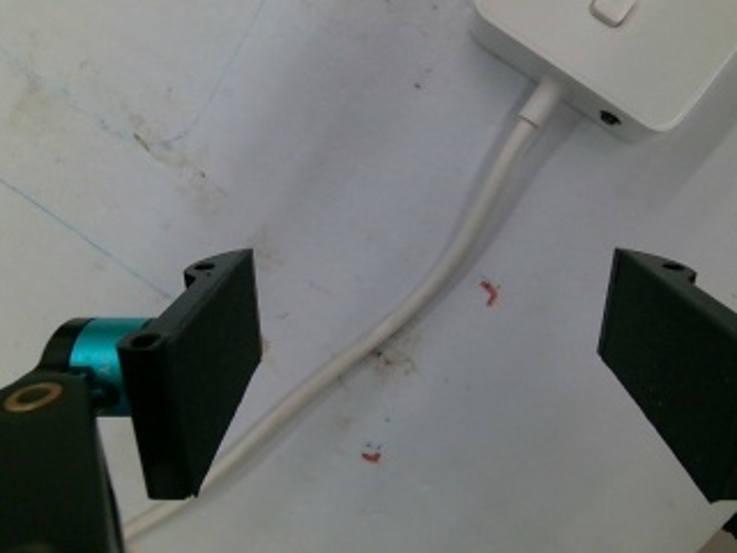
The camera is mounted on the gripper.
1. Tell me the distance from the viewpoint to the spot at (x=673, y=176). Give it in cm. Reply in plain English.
The distance between the lens and the spot at (x=673, y=176) is 19.5 centimetres.
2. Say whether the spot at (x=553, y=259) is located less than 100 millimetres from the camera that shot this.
no
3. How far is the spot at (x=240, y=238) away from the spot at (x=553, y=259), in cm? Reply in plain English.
The straight-line distance between the spot at (x=240, y=238) and the spot at (x=553, y=259) is 13.9 centimetres.
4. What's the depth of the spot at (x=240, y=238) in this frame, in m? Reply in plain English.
The depth of the spot at (x=240, y=238) is 0.232 metres.
